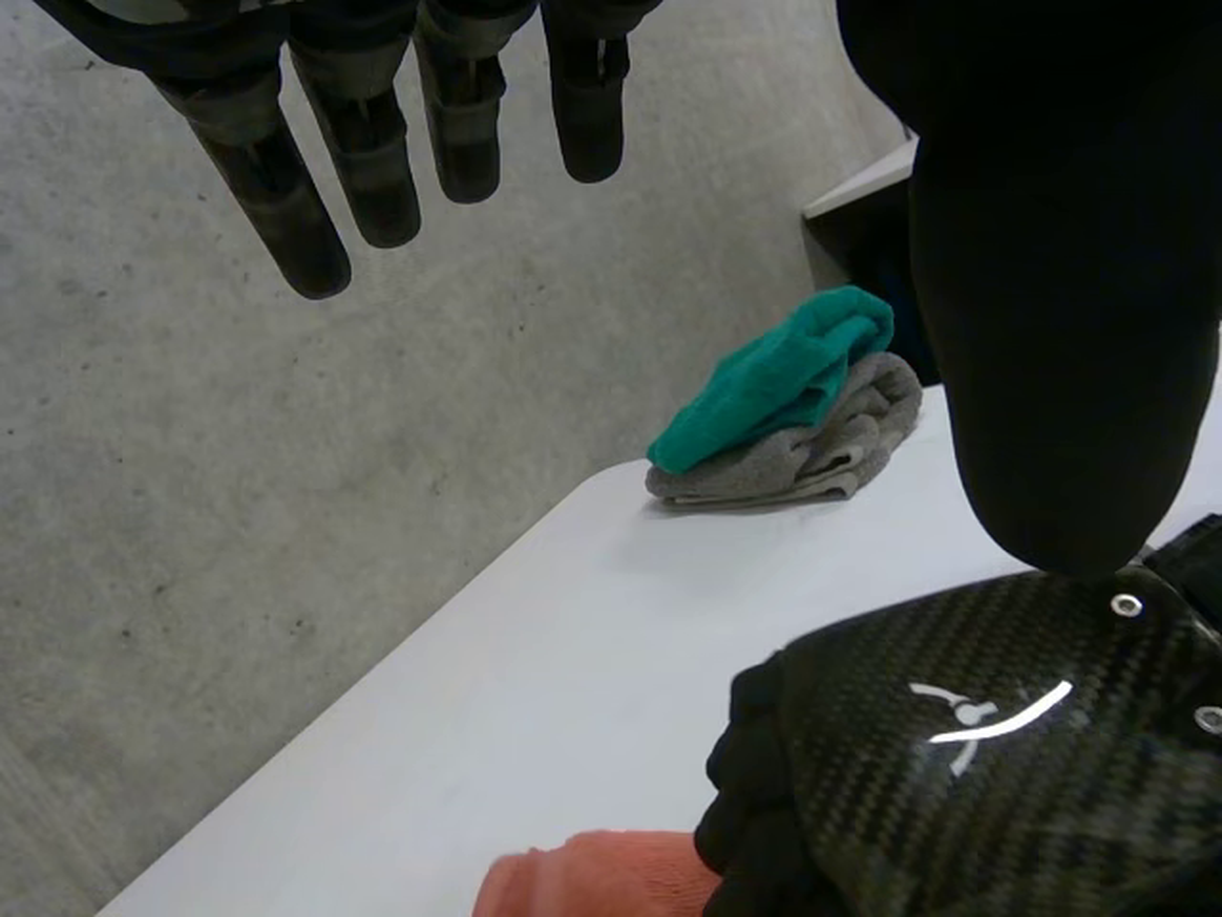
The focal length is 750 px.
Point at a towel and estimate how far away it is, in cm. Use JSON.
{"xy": [778, 383], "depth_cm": 56.8}
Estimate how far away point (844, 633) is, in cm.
19.8
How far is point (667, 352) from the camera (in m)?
1.181
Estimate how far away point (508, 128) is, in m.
0.987
